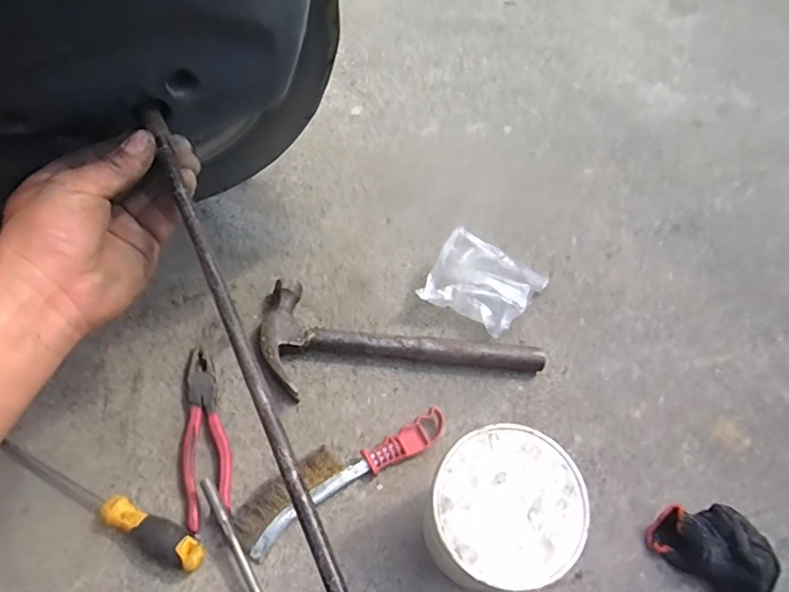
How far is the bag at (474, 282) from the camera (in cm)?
67.6
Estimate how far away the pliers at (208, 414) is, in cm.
58.5
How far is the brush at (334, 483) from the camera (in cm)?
56.5
